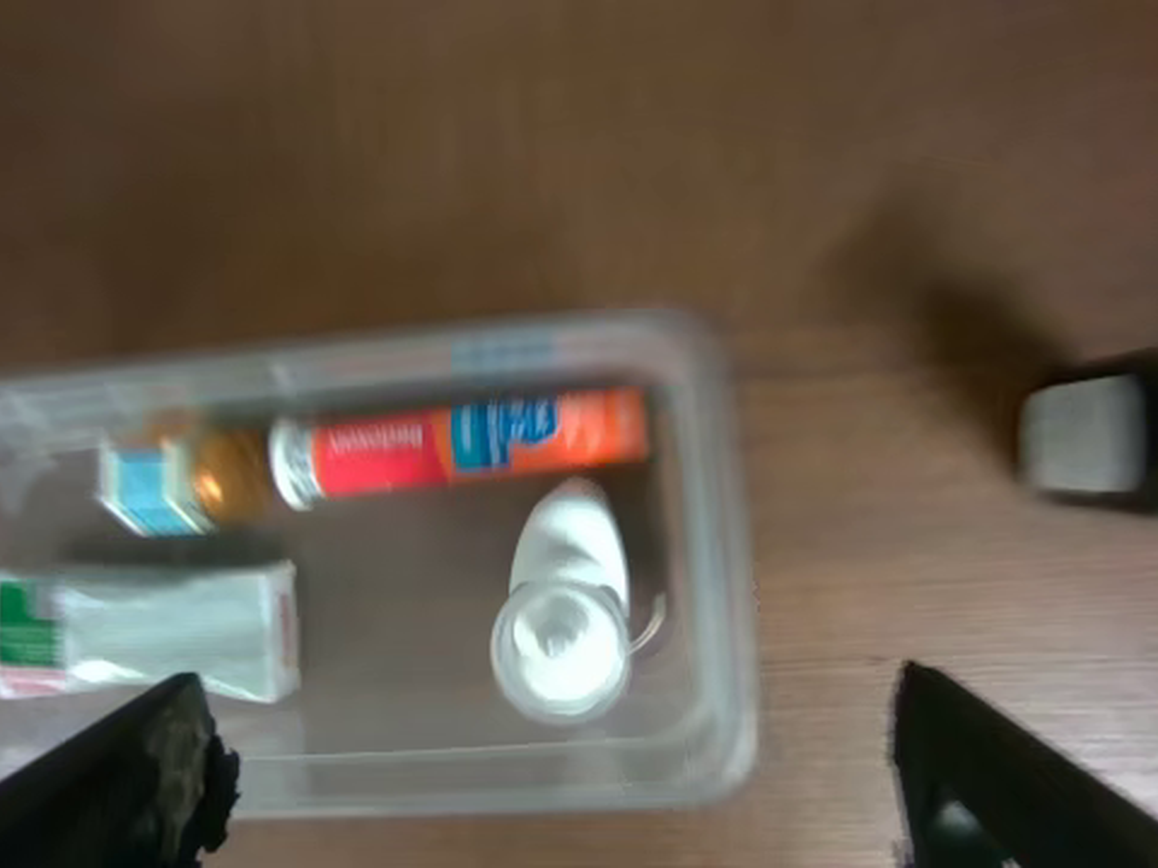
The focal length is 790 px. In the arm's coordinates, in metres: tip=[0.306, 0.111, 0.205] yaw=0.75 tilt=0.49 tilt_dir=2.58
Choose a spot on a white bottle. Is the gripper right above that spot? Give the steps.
White bottle: at (563, 623)
Spot straight below the gripper: (576, 591)
Gap right in the picture ≈ -0.003 m
Gap up in the picture ≈ -0.008 m
Picture right, in the arm's axes = (cos(yaw), sin(yaw)) = (cos(0.75), sin(0.75)) = (0.732, 0.682)
Picture up, in the arm's axes = (-sin(yaw), cos(yaw)) = (-0.682, 0.732)
Move = gap right × picture right + gap up × picture up = -0.003 × (0.732, 0.682) + (-0.008) × (-0.682, 0.732) = (0.003, -0.008) m
Target = tip + move = (0.306, 0.111) + (0.003, -0.008) = (0.309, 0.103) m
Distance to move = √(0.003² + (-0.008)²) = 0.009 m
Lined up (within 0.02 m)? 0.009 < 0.02, so yes
